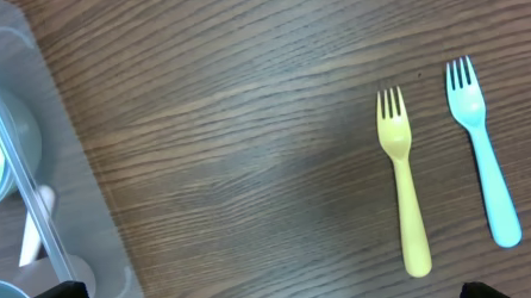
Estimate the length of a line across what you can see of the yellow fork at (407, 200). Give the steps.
Physical size ≈ 15.7 cm
Opposite edges: (386, 91), (423, 276)
Size in the image = √((423 − 386)² + (276 − 91)²) = 189 px
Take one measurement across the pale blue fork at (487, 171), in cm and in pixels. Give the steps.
Physical size ≈ 15.7 cm
Opposite edges: (454, 61), (510, 247)
Size in the image = √((510 − 454)² + (247 − 61)²) = 194 px
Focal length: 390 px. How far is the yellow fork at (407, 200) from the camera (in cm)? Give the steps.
Distance = focal length × physical size ÷ size in the image = 390 × 15.7 ÷ 189 = 32.4 cm
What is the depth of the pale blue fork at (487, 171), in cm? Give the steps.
Distance = focal length × physical size ÷ size in the image = 390 × 15.7 ÷ 194 = 31.6 cm
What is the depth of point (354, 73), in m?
0.314
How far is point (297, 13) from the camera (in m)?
0.313
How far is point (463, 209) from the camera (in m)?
0.320
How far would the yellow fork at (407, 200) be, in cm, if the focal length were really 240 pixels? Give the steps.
Distance = focal length × physical size ÷ size in the image = 240 × 15.7 ÷ 189 = 19.9 cm
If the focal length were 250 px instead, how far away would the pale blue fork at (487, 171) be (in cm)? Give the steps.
Distance = focal length × physical size ÷ size in the image = 250 × 15.7 ÷ 194 = 20.2 cm
